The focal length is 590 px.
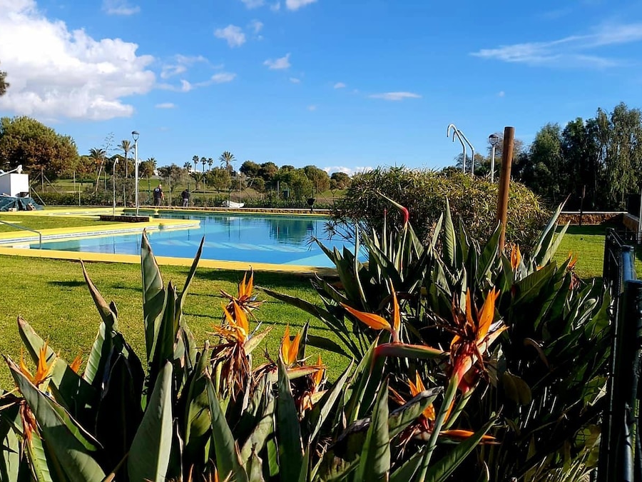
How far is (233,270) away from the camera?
10.1 m

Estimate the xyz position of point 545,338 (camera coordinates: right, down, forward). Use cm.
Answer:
(78, 34, 210)

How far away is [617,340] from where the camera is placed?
1743 millimetres

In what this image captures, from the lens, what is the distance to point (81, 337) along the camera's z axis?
5.21 m

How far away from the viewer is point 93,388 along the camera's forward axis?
1.19 metres

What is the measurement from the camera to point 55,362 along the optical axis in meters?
1.19

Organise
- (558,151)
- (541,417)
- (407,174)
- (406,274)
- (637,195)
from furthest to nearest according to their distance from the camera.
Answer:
1. (558,151)
2. (637,195)
3. (407,174)
4. (406,274)
5. (541,417)

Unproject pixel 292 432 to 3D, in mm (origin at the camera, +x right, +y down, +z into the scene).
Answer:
(-49, 329, 1018)

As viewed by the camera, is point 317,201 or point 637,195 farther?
point 317,201

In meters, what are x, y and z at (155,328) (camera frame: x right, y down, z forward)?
(-0.36, 0.19, 1.26)

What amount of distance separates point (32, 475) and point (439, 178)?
7.58 metres

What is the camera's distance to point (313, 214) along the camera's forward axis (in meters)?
28.6

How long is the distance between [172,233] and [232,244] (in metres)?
3.30

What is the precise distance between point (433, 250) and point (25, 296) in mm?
6083

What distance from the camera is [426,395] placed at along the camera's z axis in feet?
3.60

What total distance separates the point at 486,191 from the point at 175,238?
42.7ft

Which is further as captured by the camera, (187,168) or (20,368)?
(187,168)

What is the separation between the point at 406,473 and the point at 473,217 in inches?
277

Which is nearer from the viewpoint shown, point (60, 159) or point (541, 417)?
point (541, 417)

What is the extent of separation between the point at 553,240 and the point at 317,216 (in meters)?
24.7

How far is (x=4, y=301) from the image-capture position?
6687mm

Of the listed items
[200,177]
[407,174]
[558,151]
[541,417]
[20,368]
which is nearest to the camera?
[20,368]

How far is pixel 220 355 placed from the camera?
48.7 inches
